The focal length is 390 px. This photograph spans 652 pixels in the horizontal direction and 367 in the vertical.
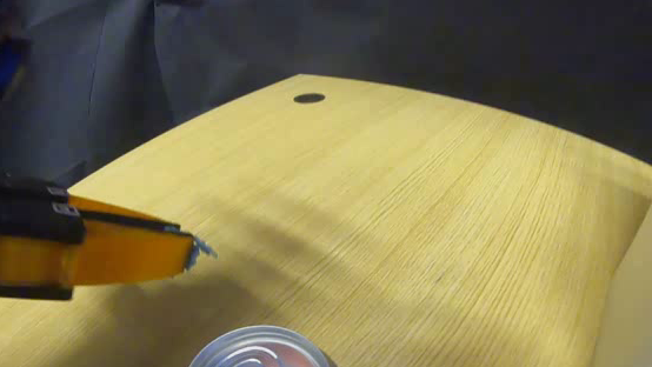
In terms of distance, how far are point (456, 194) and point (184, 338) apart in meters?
0.288

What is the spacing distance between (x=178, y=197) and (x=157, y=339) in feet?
0.662

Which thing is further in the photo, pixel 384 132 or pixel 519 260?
pixel 384 132

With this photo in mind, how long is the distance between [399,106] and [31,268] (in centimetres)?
52.0

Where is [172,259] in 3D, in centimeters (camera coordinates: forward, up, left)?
(21.6, -5.1, 9.6)

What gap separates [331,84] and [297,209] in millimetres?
382

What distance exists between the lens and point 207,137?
515 millimetres

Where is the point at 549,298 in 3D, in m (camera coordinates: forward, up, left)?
(0.240, -0.084, -0.174)

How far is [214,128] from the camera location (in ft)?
1.753

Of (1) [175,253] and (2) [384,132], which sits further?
(2) [384,132]

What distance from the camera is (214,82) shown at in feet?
2.164

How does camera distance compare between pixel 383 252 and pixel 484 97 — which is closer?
pixel 383 252

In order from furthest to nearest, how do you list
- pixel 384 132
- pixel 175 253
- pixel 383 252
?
pixel 384 132 > pixel 383 252 > pixel 175 253

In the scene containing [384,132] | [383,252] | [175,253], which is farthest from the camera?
[384,132]

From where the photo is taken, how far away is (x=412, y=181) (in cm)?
38.5

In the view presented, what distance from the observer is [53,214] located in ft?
0.496

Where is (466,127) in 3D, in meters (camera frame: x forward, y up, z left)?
(0.488, 0.095, -0.190)

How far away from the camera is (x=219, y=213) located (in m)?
0.360

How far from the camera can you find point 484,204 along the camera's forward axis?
0.344 metres

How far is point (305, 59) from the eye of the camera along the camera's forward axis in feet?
2.118

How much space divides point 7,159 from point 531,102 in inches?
42.69

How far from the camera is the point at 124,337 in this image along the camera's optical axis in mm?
233

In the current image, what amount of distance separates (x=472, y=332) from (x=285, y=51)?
22.67 inches
